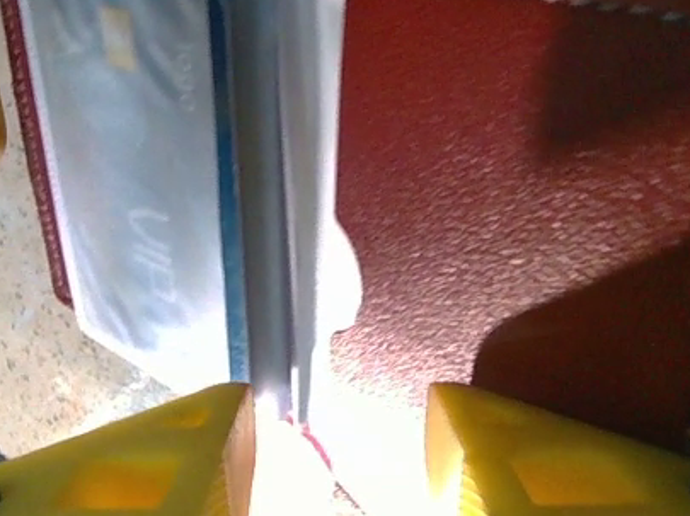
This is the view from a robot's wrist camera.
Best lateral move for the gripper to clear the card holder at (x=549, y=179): left.
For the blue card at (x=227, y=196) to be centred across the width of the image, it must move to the right.
